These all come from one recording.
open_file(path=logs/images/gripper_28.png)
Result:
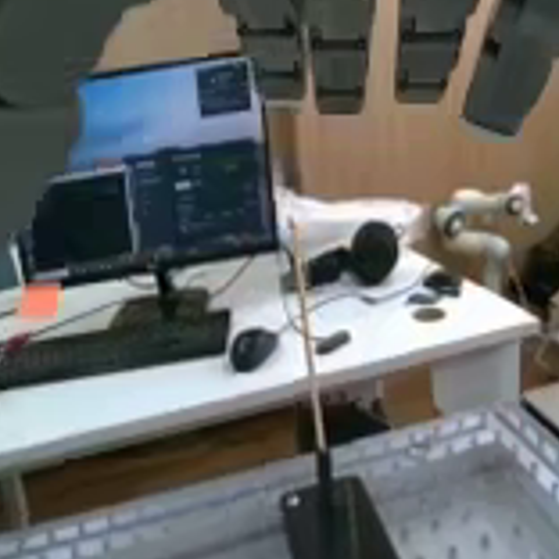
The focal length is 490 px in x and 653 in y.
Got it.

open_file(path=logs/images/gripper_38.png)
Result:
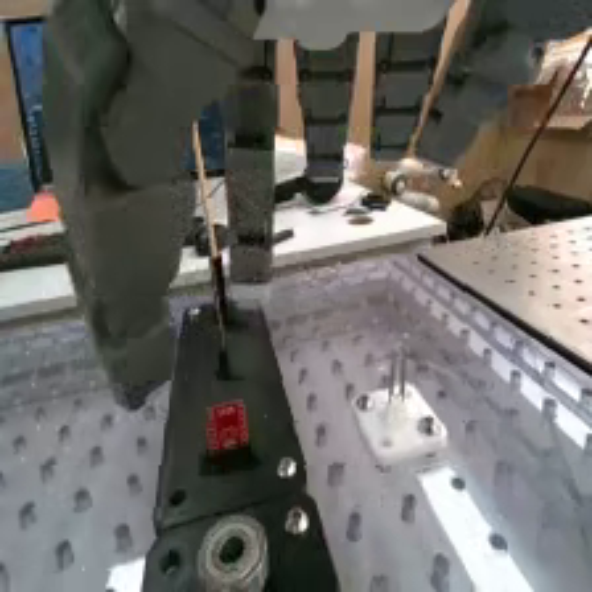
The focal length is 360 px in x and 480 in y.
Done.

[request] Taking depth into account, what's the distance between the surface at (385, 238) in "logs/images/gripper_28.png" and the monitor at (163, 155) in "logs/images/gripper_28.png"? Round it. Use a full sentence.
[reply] The surface at (385, 238) in "logs/images/gripper_28.png" and the monitor at (163, 155) in "logs/images/gripper_28.png" sit about 19 inches from each other.
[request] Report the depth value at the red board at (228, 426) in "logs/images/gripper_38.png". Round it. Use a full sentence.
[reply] The red board at (228, 426) in "logs/images/gripper_38.png" is at a depth of 7 inches.
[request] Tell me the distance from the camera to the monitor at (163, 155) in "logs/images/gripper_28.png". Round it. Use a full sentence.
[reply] From where the picture was taken, the monitor at (163, 155) in "logs/images/gripper_28.png" is about 41 inches away.
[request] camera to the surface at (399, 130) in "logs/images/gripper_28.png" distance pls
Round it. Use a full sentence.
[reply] The camera is separated from the surface at (399, 130) in "logs/images/gripper_28.png" by 105 inches.
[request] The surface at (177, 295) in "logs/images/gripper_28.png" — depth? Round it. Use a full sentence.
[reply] The distance from the camera to the surface at (177, 295) in "logs/images/gripper_28.png" is 45 inches.
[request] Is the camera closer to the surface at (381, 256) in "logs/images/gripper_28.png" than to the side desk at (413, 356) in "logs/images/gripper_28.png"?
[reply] no
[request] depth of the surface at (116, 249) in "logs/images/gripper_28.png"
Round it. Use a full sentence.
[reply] The surface at (116, 249) in "logs/images/gripper_28.png" lies at roughly 41 inches from the camera.
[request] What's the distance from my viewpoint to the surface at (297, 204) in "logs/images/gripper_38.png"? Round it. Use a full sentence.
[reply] The camera sees the surface at (297, 204) in "logs/images/gripper_38.png" at a depth of 39 inches.
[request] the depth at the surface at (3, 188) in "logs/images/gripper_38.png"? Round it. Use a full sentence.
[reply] From where the picture was taken, the surface at (3, 188) in "logs/images/gripper_38.png" is about 82 inches away.
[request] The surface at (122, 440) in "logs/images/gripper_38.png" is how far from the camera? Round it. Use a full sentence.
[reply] The surface at (122, 440) in "logs/images/gripper_38.png" appears at a camera distance of 8 inches.
